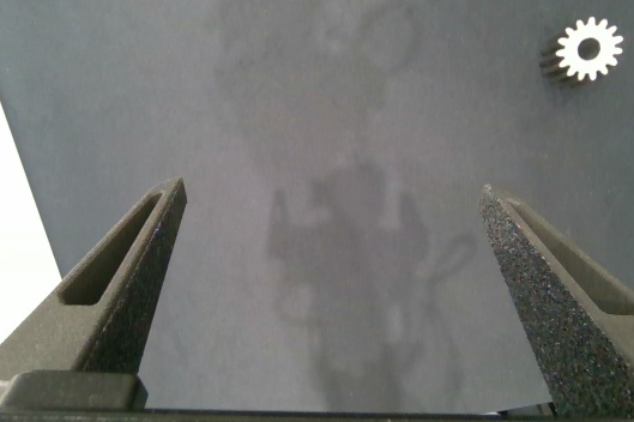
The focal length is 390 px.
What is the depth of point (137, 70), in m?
0.331
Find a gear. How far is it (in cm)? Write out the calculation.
Position in the image: (580, 54)
Edges: (564, 35), (604, 75)
Apparent size = sqrt((604 - 564)^2 + (75 - 35)^2) = 57 px
True size ≈ 4.0 cm
Depth = focal length * true size / apparent size = 390 * 4.0 / 57 = 27.4 cm
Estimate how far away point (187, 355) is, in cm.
36.1
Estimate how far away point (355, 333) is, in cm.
34.1
